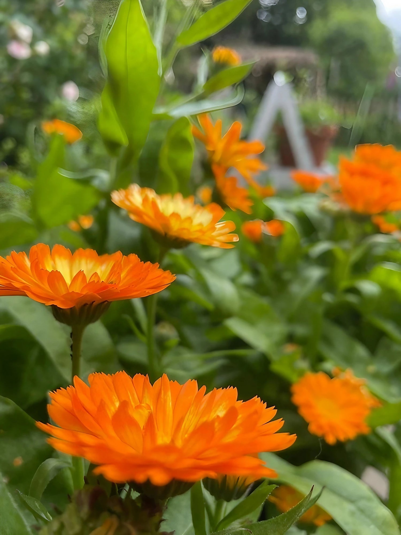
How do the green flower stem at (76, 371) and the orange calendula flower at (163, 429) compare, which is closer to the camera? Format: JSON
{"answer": "orange calendula flower"}
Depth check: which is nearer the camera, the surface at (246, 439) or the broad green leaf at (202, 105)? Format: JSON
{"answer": "surface at (246, 439)"}
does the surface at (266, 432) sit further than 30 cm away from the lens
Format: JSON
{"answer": false}
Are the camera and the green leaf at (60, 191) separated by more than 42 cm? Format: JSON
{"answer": false}
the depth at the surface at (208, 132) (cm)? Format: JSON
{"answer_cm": 35.5}
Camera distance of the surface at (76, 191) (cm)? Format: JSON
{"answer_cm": 33.7}
